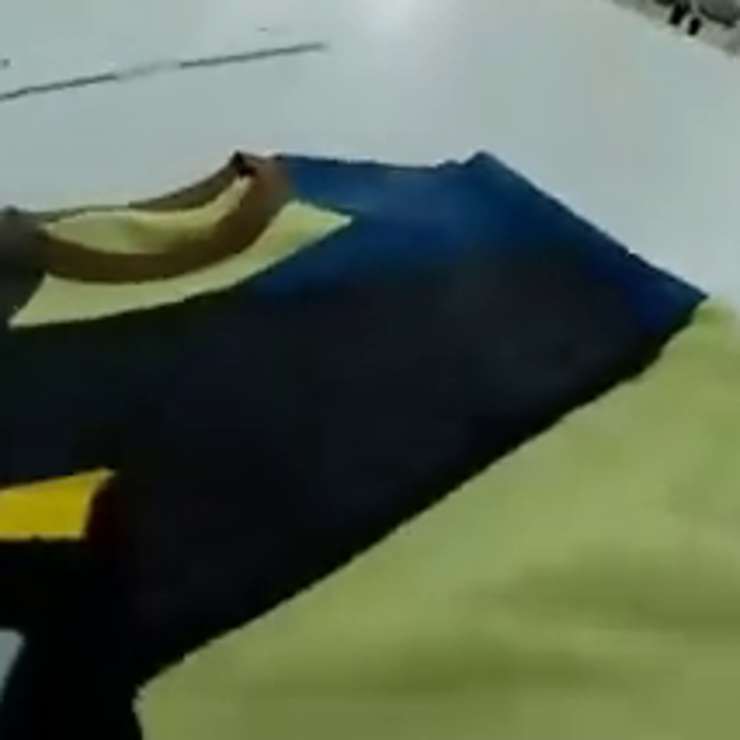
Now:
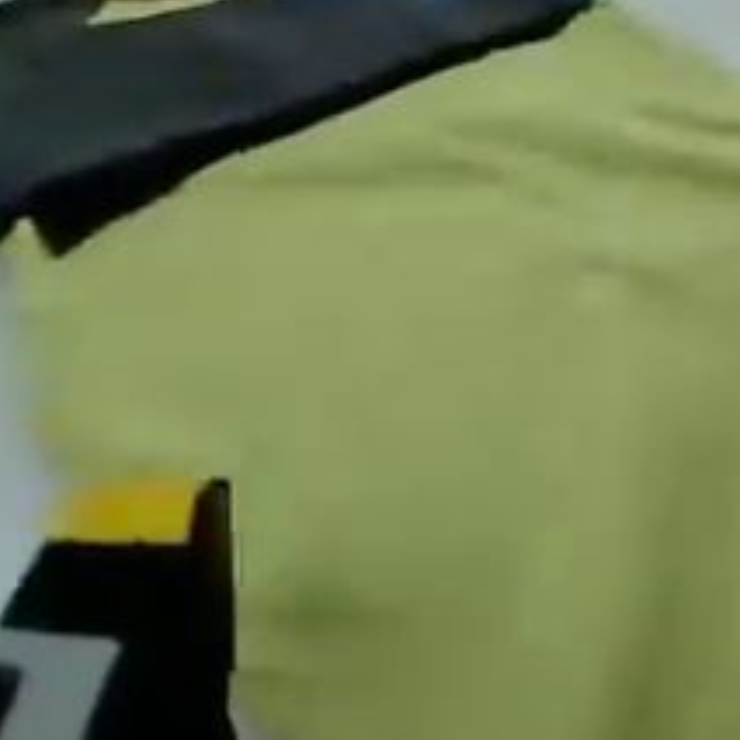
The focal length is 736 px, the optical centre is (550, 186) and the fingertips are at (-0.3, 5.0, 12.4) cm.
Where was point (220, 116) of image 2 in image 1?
[175, 576]
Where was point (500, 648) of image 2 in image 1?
out of view
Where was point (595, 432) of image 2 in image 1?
out of view
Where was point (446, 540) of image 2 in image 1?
out of view
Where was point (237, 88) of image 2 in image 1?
[205, 512]
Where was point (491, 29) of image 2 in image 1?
[555, 379]
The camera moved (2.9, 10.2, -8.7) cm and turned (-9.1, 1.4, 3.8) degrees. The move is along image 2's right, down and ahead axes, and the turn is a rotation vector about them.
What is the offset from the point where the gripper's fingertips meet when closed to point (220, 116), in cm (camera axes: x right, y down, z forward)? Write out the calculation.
Match in image 1: (175, 576)
Lens distortion: too large to triangulate
Depth by eye ≈ 24.6 cm
Right of the camera ≈ -11.9 cm
Down from the camera ≈ -2.5 cm
Offset = (right, down, depth) − fingertips = (-11.9, -2.5, 24.6) − (-0.3, 5.0, 12.4) = (-11.6, -7.5, 12.2) cm
Is that point where the fingertips would close? no
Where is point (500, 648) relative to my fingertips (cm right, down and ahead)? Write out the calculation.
Match in image 1: out of view, so can't triangulate
Depth by eye ≈ 12.8 cm
Right of the camera ≈ -1.0 cm
Down from the camera ≈ 9.4 cm
Offset = (right, down, depth) − fingertips = (-1.0, 9.4, 12.8) − (-0.3, 5.0, 12.4) = (-0.7, 4.4, 0.4) cm
Is that point where the fingertips would close? no
